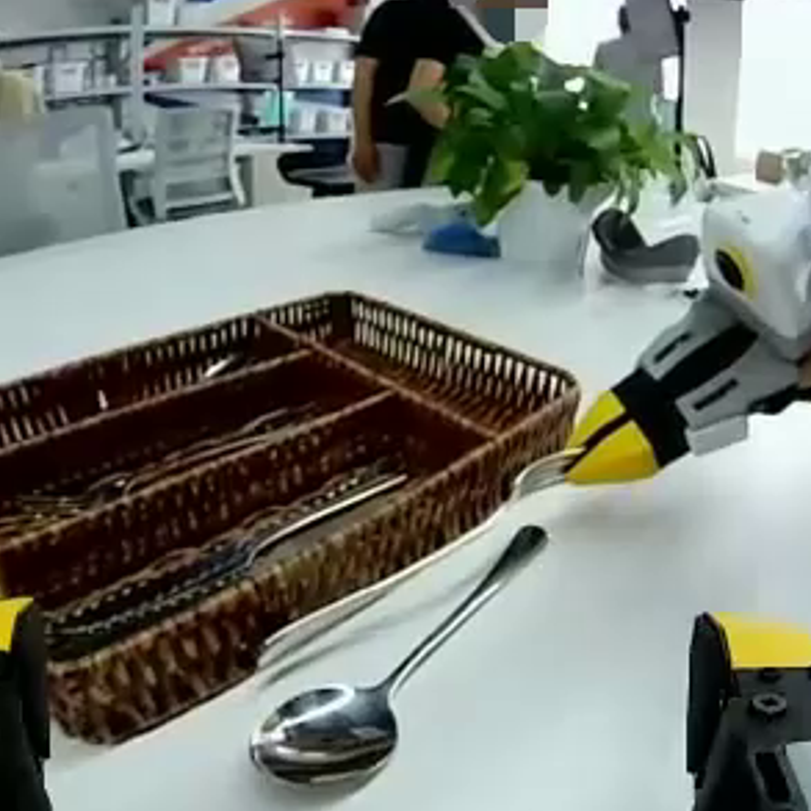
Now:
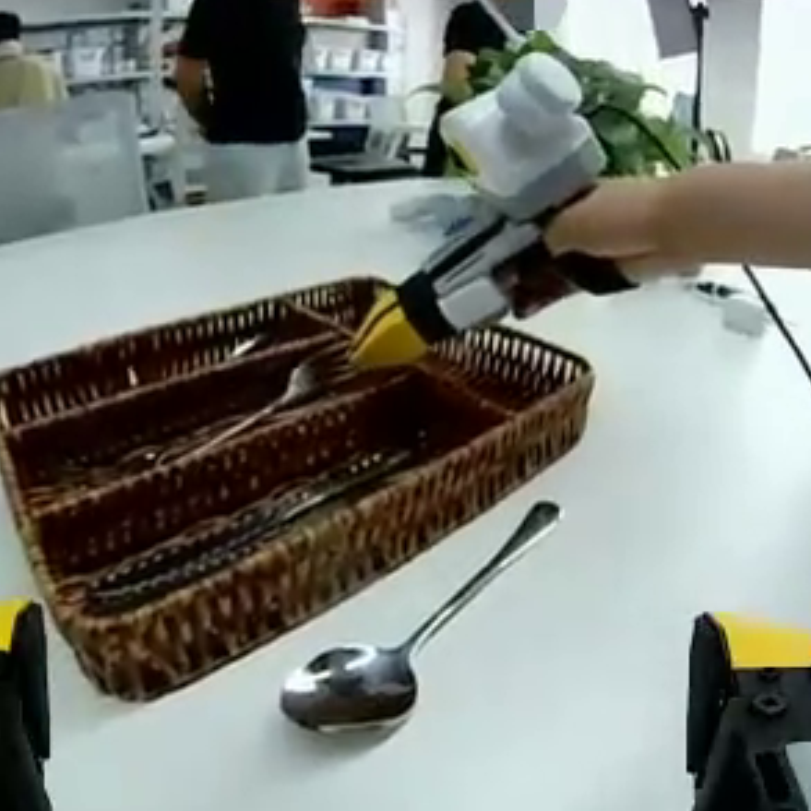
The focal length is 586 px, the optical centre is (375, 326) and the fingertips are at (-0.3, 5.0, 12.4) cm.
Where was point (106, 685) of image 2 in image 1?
[71, 728]
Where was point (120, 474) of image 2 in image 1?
[87, 504]
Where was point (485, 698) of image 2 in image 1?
[471, 733]
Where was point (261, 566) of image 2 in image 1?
[225, 606]
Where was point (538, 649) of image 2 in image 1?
[525, 682]
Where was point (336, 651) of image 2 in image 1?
[310, 693]
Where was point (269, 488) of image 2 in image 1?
[240, 518]
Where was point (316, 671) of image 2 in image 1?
[290, 714]
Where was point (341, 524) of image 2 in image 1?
[312, 558]
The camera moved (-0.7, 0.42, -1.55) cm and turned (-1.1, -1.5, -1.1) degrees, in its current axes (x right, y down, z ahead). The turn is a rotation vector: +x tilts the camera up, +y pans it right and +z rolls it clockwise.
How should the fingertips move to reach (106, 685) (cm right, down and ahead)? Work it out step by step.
Match in image 1: (71, 728)
Lens distortion: too large to triangulate
Depth ≈ 18.3 cm
Right of the camera ≈ -10.7 cm
Down from the camera ≈ 14.3 cm
Offset = (right, down, depth) − fingertips = (-10.7, 14.3, 18.3) − (-0.3, 5.0, 12.4) = (-10.4, 9.3, 5.9) cm
Would the fingertips close on that exact spot? no
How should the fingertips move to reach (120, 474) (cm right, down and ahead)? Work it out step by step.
Match in image 1: (87, 504)
Lens distortion: too large to triangulate
Depth ≈ 32.1 cm
Right of the camera ≈ -15.3 cm
Down from the camera ≈ 8.9 cm
Offset = (right, down, depth) − fingertips = (-15.3, 8.9, 32.1) − (-0.3, 5.0, 12.4) = (-15.0, 3.9, 19.7) cm
Would the fingertips close on that exact spot? no
